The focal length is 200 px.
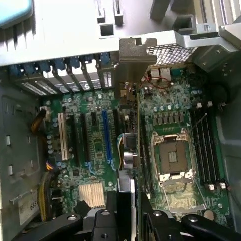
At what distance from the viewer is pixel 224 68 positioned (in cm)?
31.9

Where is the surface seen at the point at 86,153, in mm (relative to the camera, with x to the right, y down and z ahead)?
(-64, 60, 366)

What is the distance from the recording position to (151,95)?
37.8cm

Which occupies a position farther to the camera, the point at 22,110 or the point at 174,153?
the point at 174,153

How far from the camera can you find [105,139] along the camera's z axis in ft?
1.223

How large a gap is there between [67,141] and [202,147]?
0.253 meters

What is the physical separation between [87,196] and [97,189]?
0.073 ft

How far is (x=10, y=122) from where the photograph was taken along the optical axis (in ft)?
0.852

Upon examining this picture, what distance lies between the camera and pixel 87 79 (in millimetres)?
309

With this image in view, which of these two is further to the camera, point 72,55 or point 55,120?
point 55,120

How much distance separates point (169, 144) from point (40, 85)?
0.248m

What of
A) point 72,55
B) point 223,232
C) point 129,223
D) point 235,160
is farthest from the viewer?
point 235,160

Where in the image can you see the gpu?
[136,60]

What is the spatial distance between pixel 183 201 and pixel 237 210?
8.8 centimetres

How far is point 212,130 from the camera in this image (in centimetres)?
37.9

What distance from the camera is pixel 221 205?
1.201 feet

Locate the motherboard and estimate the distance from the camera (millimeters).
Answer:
[92,145], 371 millimeters

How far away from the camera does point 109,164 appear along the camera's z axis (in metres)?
0.368

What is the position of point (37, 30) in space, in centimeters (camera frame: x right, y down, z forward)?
(-17.7, -19.1, 41.0)
